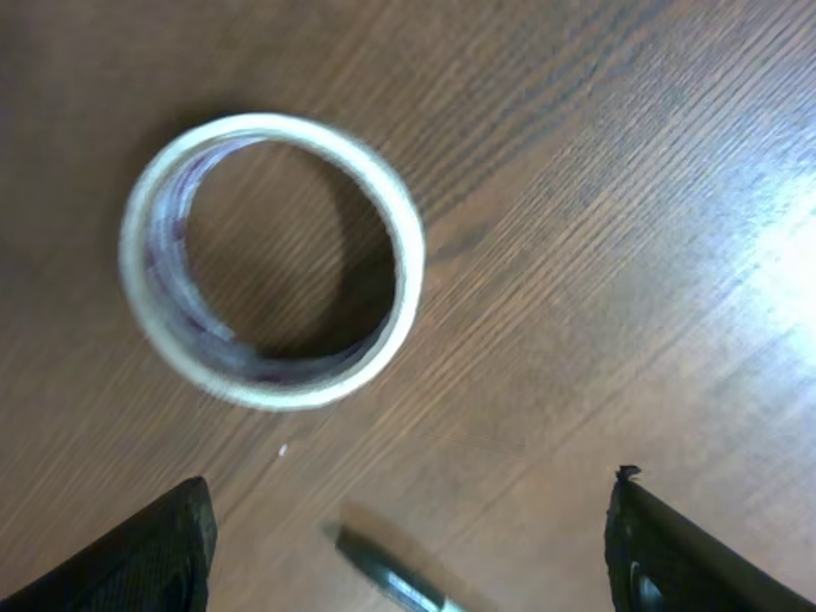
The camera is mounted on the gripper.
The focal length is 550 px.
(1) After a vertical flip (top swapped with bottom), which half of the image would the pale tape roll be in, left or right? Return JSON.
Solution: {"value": "left"}
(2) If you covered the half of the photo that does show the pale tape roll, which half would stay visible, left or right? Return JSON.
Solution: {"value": "right"}
